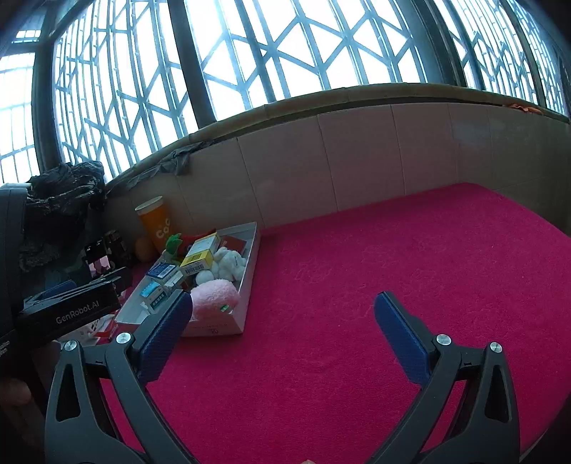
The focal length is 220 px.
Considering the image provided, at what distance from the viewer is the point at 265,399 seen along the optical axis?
18.2 centimetres

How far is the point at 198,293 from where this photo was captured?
0.875ft

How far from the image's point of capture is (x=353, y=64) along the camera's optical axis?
0.567m

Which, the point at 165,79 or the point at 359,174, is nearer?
the point at 359,174

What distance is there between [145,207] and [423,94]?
826mm

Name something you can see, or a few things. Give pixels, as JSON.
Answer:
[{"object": "tray", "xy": [243, 303]}]

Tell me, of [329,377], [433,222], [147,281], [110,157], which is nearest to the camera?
[329,377]

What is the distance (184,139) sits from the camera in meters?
0.514

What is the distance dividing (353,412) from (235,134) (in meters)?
0.597

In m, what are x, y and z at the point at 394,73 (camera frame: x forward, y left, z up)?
(0.558, -0.402, 0.576)

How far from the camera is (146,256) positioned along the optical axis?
1.810ft

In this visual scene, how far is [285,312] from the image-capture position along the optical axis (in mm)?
298

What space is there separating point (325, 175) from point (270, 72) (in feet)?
1.389

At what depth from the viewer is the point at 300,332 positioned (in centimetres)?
25.8

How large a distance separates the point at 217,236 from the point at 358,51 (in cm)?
76.8

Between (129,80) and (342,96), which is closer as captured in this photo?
(342,96)

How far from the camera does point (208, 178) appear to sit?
535 millimetres

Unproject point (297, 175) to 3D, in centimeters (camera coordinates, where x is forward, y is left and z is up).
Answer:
(52.5, -3.6, 14.1)
